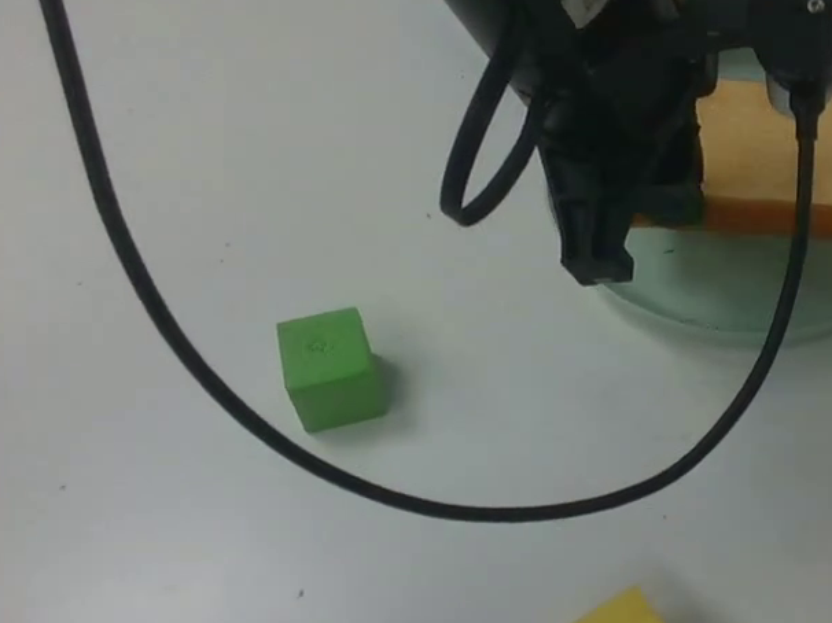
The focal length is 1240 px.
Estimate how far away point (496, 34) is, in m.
0.382
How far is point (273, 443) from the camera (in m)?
0.519
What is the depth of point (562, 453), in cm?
52.0
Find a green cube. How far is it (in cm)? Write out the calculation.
Position in the image: (334, 382)
Edge pixels: (318, 315), (344, 425)
Apparent size = √((344 − 318)² + (425 − 315)²) = 113 px
True size ≈ 4.7 cm
Distance from the camera = focal length × true size ÷ apparent size = 1240 × 4.7 ÷ 113 = 51.6 cm
